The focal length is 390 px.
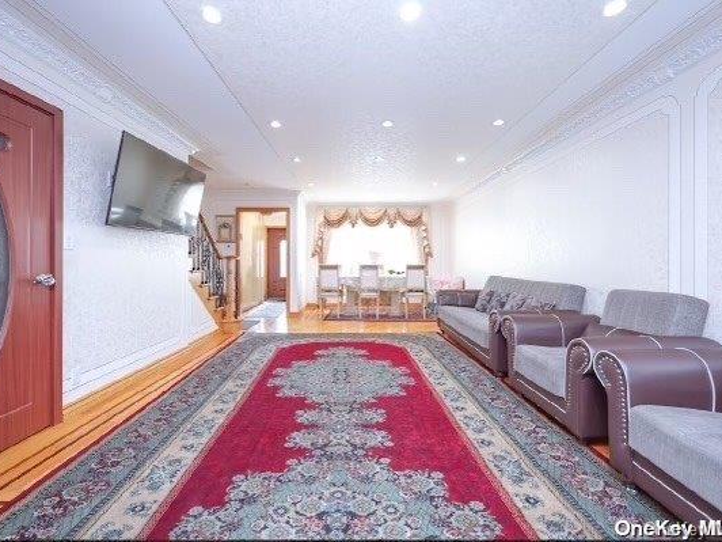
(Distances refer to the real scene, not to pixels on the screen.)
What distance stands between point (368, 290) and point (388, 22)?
19.7 ft

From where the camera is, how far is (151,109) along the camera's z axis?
3843 millimetres

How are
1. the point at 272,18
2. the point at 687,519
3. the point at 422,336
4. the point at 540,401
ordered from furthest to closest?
the point at 422,336, the point at 540,401, the point at 272,18, the point at 687,519

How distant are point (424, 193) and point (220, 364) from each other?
5.90 metres

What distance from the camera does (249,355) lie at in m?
4.58

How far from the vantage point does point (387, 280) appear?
8.27m

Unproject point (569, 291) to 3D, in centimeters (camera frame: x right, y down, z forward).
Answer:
(215, 21, 408)

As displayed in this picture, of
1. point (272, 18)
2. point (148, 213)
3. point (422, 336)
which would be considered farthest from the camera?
point (422, 336)

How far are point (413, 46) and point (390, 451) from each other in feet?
8.86

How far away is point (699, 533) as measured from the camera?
59.3 inches

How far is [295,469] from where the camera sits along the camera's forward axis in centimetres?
204

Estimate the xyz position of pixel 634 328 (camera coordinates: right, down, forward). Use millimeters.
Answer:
(2067, 433, 3003)

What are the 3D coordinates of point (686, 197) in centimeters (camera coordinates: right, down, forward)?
(233, -53, 286)

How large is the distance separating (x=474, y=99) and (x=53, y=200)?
142 inches

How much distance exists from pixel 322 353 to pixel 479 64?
11.0 feet

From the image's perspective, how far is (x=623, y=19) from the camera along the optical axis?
97.9 inches

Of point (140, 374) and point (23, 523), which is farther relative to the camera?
point (140, 374)

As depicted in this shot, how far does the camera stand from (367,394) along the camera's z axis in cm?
324

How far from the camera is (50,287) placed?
105 inches

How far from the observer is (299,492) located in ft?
6.00

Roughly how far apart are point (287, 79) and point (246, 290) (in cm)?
761

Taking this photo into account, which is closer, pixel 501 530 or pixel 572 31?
pixel 501 530

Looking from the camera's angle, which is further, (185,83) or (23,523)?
(185,83)
